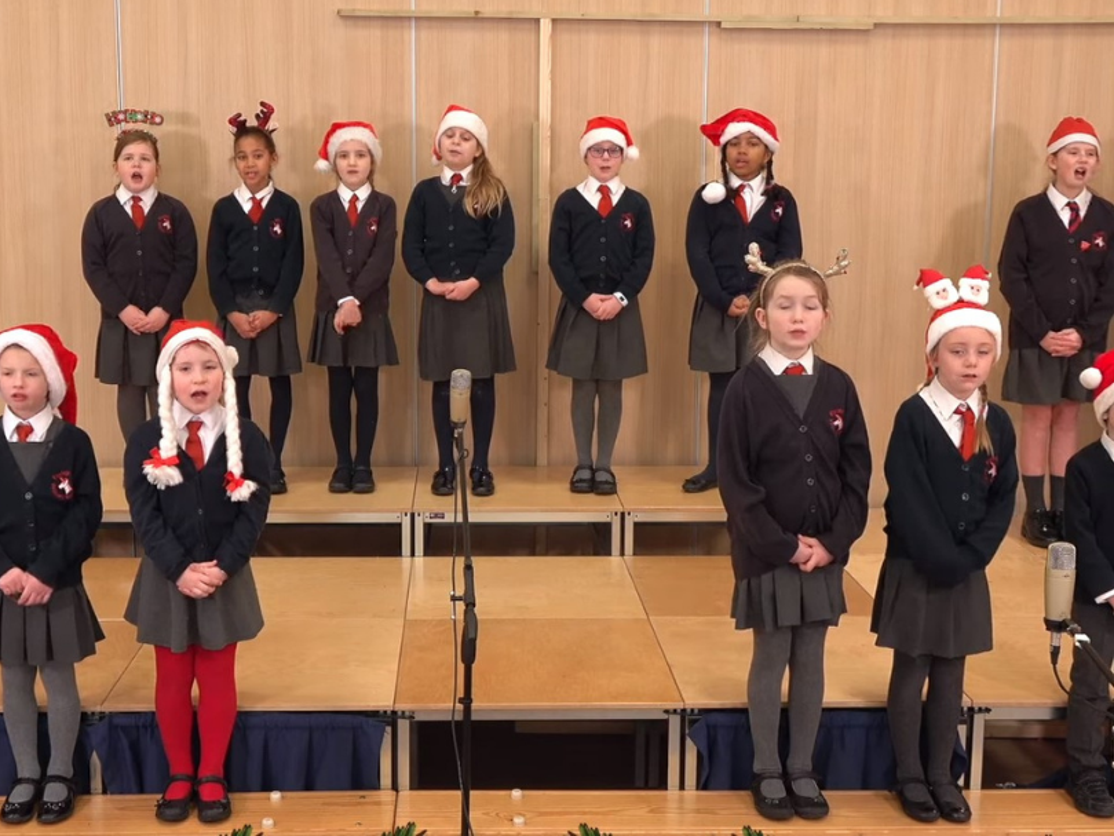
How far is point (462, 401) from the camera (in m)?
3.059
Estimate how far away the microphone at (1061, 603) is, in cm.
238.9
